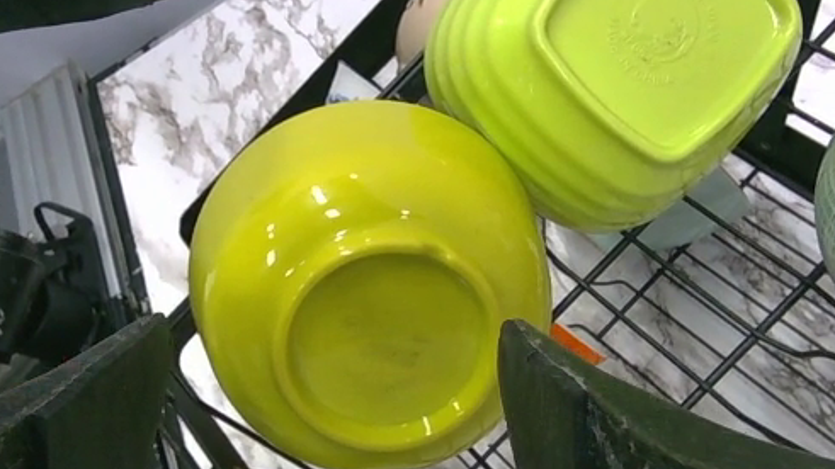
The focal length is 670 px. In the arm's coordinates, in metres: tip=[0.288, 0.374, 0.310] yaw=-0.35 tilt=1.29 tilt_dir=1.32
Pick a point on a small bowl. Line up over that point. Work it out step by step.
Small bowl: at (368, 243)
Where the gripper would land: (361, 355)
Gap right in the picture ≈ 0.009 m
Gap up in the picture ≈ 0.022 m
Picture right, in the arm's axes = (cos(yaw), sin(yaw)) = (cos(-0.35), sin(-0.35)) = (0.939, -0.343)
Picture up, in the arm's axes = (-sin(yaw), cos(yaw)) = (0.343, 0.939)
Move = gap right * picture right + gap up * picture up = 0.009 * (0.939, -0.343) + 0.022 * (0.343, 0.939) = (0.016, 0.018) m
Target = tip + move = (0.288, 0.374) + (0.016, 0.018) = (0.304, 0.392) m
Distance to move = sqrt(0.016^2 + 0.018^2) = 0.024 m
Lined up before the move (within 0.02 m)? 0.024 >= 0.02, so no
